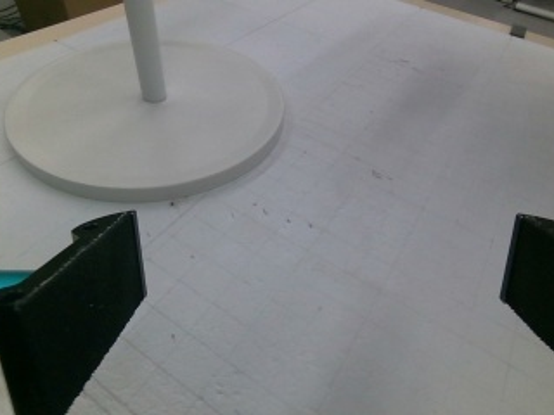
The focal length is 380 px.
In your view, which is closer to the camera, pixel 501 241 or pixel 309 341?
pixel 309 341

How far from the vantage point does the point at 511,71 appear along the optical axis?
0.426m

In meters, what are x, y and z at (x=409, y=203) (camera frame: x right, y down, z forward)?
(0.093, -0.003, 0.263)

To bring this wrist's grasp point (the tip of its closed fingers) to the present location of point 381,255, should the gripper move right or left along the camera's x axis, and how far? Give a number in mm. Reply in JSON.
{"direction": "right", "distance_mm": 52}

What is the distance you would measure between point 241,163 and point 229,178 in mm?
14

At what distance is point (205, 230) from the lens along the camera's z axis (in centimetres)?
23.1

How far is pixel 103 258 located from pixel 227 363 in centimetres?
11.7

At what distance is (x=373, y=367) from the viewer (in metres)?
0.182

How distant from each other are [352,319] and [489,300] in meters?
0.084

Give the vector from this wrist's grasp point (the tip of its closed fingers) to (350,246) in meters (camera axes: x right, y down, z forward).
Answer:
(0.033, 0.017, 0.119)

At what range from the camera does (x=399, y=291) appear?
213mm

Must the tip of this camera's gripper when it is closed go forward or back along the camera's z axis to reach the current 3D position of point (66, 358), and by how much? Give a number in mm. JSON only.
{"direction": "back", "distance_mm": 45}

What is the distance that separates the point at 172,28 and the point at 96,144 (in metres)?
0.222

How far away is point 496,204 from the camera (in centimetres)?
27.0

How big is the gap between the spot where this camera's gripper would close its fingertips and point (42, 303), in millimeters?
72

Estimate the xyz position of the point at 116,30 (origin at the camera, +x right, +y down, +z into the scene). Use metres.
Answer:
(-0.173, -0.192, 0.408)

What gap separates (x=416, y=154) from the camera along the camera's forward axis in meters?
0.302

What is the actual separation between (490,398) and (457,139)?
8.57 inches

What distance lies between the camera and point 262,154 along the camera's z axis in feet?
0.914

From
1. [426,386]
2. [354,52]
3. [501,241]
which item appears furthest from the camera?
[354,52]

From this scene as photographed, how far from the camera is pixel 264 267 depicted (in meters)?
0.217

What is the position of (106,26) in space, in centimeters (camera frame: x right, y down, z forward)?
(-18.6, -19.8, 41.3)

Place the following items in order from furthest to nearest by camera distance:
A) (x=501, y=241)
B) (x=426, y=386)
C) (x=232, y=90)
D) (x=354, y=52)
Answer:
1. (x=354, y=52)
2. (x=232, y=90)
3. (x=501, y=241)
4. (x=426, y=386)

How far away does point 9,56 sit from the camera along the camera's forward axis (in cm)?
35.6

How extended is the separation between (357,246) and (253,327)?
0.083 meters

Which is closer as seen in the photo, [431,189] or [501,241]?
[501,241]

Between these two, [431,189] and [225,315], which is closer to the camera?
[225,315]
